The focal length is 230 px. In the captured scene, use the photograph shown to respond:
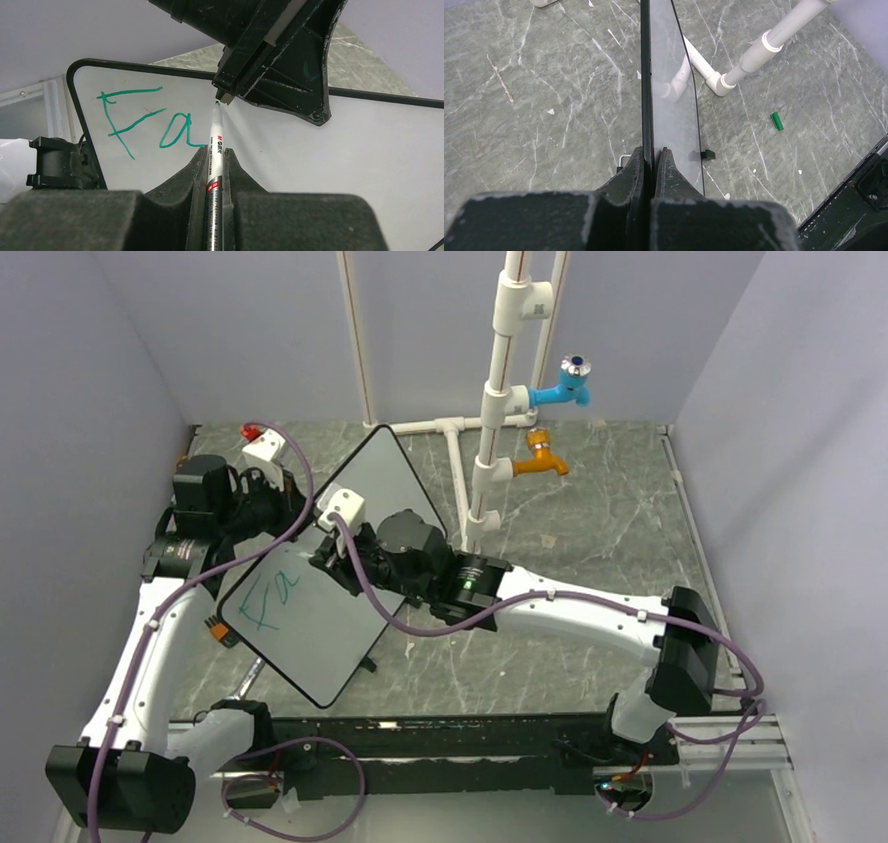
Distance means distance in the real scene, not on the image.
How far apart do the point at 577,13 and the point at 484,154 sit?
0.318 m

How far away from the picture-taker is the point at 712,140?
17.63 inches

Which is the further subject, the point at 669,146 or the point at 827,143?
the point at 827,143

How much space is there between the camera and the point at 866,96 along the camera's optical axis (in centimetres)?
57.4

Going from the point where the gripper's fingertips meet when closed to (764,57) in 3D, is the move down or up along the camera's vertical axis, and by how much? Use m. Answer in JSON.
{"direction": "up", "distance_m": 0.123}

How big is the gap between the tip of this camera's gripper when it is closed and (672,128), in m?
0.035

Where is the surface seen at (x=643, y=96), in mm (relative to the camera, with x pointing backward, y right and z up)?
(-134, -12, 18)

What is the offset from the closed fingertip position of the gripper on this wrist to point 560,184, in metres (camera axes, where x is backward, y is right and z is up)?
(-0.220, -0.165, -0.078)

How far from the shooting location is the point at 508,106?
385 mm

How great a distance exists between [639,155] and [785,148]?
1.464 ft

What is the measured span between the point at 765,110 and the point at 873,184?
0.282 metres

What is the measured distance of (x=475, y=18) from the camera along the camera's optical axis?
0.417 metres

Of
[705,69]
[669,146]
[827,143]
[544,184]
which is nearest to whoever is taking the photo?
[669,146]

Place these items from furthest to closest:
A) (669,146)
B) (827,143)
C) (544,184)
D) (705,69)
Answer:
(827,143) > (705,69) > (544,184) > (669,146)

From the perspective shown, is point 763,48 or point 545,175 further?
point 545,175

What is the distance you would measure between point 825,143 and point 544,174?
0.577 meters

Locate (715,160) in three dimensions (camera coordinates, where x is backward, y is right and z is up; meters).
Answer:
(-0.436, 0.096, -0.064)

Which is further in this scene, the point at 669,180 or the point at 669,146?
the point at 669,146

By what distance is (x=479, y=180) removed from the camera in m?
0.346

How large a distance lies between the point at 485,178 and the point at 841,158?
0.692 meters

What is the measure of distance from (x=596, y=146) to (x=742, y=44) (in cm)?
40.6

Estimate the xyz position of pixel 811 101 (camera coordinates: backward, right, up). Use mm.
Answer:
(-530, 345, 60)

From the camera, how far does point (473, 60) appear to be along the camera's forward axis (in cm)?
39.5

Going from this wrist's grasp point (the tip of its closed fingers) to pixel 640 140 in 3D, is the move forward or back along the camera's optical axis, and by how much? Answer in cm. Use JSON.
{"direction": "forward", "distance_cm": 26.8}

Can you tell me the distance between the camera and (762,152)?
46.3 centimetres

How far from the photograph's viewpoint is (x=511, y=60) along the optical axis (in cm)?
40.9

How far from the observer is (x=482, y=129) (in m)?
0.367
